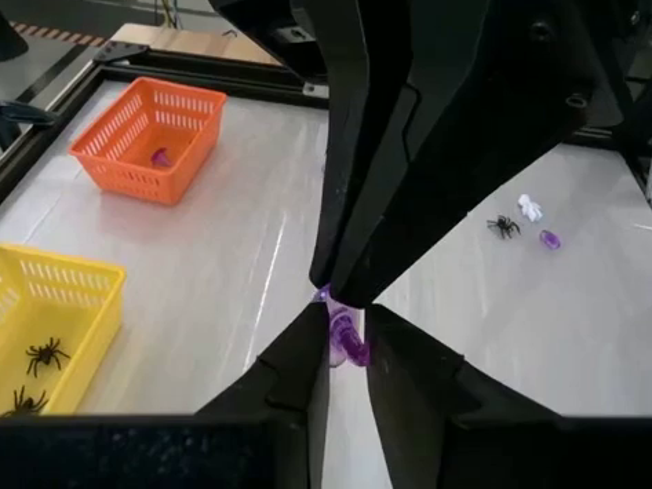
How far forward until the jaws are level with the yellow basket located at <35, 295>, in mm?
240 mm

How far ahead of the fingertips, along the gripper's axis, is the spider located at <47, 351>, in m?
0.201 m

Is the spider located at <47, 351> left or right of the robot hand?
Left

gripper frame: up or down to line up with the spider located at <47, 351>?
Down

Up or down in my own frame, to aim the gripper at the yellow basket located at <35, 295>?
Down

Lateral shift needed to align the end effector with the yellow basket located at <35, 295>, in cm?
24.1 cm left

